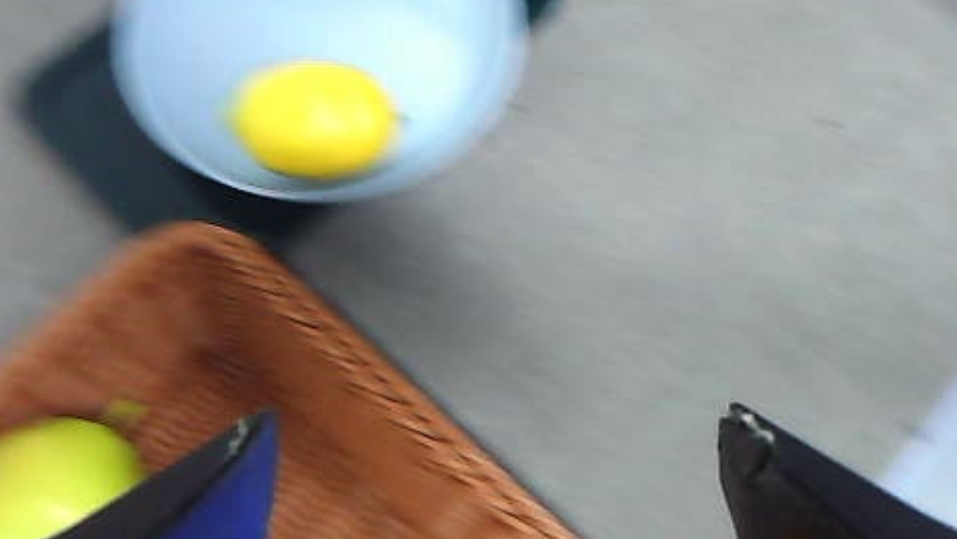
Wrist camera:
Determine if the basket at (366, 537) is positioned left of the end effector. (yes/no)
yes
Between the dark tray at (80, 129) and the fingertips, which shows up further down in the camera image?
the fingertips
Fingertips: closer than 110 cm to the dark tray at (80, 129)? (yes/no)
yes
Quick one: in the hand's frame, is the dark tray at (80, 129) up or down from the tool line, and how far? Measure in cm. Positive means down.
4.0
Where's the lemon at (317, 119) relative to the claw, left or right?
left
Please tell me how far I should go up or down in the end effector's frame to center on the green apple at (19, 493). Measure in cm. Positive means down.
13.0
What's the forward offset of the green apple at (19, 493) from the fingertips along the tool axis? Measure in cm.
18.2
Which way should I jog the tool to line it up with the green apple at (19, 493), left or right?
left
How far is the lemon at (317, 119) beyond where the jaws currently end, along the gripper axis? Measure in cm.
31.9
